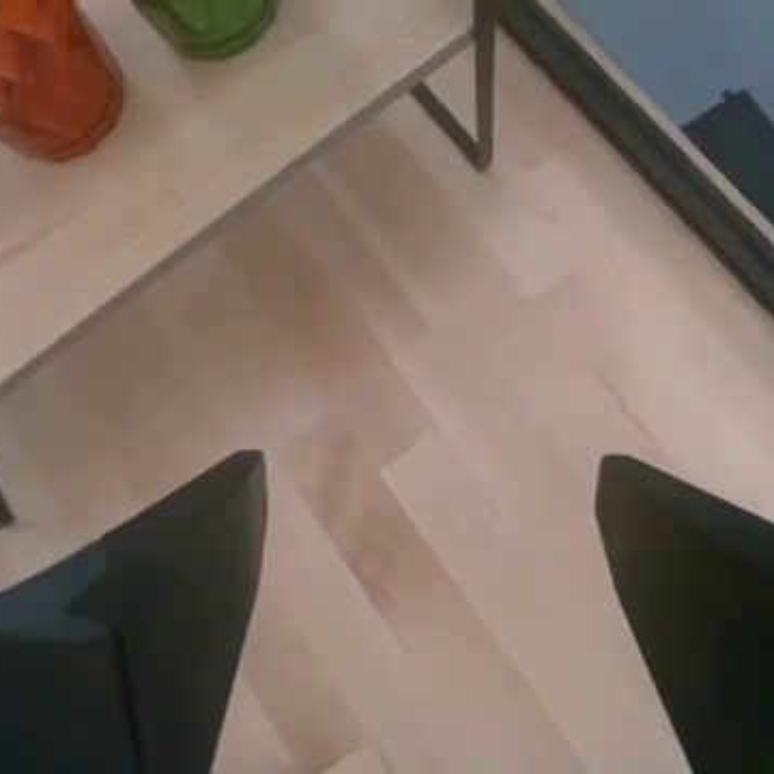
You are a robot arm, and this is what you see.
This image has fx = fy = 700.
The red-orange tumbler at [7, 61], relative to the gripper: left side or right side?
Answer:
Left
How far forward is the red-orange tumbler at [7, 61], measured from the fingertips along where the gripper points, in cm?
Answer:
20.1 cm
